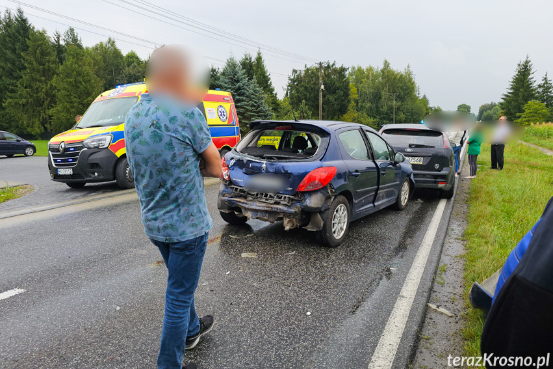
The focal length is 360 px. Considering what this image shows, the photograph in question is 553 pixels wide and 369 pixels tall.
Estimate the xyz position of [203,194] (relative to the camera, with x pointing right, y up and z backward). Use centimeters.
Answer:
(-46, -6, -223)

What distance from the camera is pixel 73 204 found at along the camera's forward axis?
7425mm

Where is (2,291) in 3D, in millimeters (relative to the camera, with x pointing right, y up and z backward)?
(-2738, -1066, -3547)

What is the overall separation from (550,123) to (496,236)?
34589 mm

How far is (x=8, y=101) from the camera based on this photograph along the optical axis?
44891mm

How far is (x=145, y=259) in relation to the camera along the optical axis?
4.36 meters

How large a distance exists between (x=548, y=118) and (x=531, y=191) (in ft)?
131

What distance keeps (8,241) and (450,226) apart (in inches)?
269

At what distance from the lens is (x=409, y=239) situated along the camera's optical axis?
5.21 m

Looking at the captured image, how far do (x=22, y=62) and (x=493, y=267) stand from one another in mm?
59503

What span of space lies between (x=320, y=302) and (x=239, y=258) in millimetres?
1393

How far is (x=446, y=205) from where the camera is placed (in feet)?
24.6

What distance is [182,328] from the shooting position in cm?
217

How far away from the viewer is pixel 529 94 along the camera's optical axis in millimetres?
59435

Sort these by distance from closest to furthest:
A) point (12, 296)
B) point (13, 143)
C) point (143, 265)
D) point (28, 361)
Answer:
point (28, 361) → point (12, 296) → point (143, 265) → point (13, 143)

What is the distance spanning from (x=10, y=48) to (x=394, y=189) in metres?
58.8

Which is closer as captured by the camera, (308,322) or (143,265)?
(308,322)

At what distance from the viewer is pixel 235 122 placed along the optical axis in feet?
40.1

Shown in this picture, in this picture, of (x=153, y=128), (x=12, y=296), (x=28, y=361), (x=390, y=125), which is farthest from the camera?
(x=390, y=125)

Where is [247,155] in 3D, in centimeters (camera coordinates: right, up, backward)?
(-41, 41, -500)

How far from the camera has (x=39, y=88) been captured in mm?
46062

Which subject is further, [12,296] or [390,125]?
[390,125]
